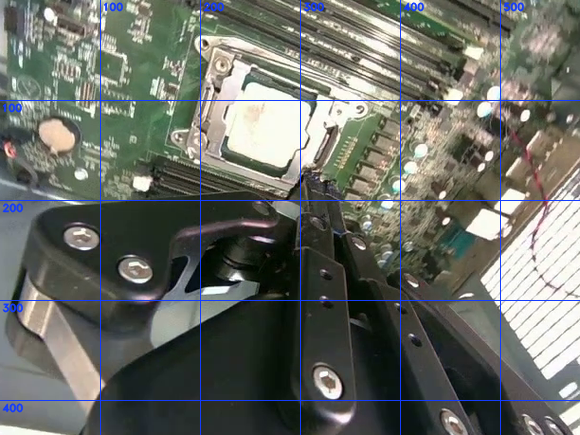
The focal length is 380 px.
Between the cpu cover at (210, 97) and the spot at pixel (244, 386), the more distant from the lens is the cpu cover at (210, 97).
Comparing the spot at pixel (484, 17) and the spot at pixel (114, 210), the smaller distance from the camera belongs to the spot at pixel (114, 210).
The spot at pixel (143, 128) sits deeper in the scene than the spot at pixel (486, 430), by 14.1 centimeters.
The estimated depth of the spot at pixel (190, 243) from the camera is 8.9 centimeters.
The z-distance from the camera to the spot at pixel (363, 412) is 6.7 centimeters.
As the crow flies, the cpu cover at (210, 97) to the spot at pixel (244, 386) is 17.7 centimeters.
